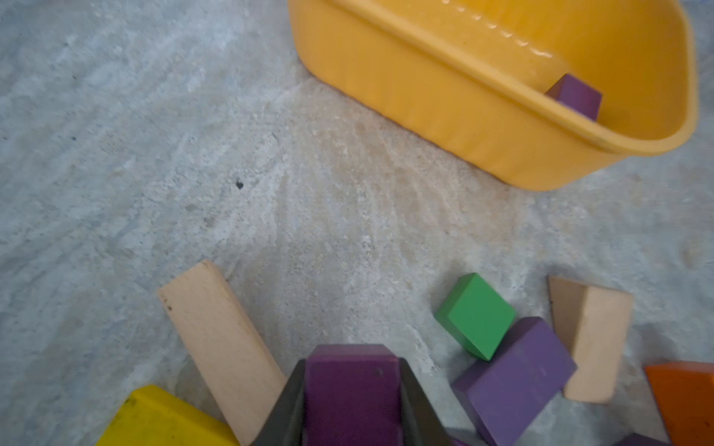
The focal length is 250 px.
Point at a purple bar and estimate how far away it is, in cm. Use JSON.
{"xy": [353, 409], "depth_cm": 7.0}
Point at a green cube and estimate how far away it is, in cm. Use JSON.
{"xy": [474, 314], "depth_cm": 12.9}
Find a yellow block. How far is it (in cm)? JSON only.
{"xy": [154, 420], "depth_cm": 9.8}
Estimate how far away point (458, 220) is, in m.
0.162
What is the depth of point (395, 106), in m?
0.161
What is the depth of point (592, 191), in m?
0.185
